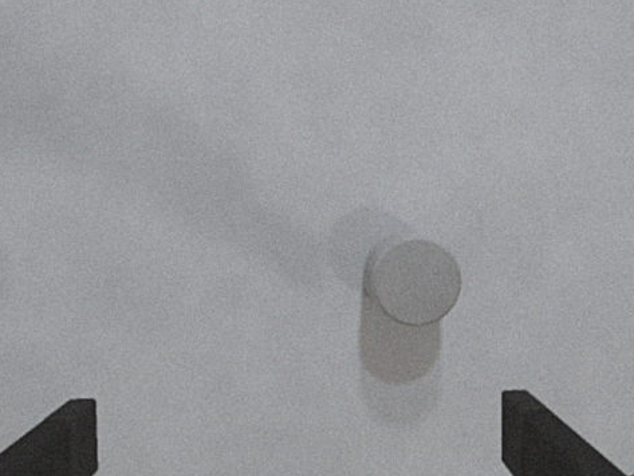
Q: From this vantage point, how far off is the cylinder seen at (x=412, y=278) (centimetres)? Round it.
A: approx. 21 cm
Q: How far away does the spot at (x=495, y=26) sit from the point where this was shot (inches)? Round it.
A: approx. 9 in
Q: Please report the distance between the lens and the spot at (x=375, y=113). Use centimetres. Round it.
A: approx. 24 cm
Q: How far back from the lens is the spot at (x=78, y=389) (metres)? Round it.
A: approx. 0.24 m
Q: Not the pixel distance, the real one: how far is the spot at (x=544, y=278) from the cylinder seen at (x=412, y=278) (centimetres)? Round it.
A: approx. 7 cm
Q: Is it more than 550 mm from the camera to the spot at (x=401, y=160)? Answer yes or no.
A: no
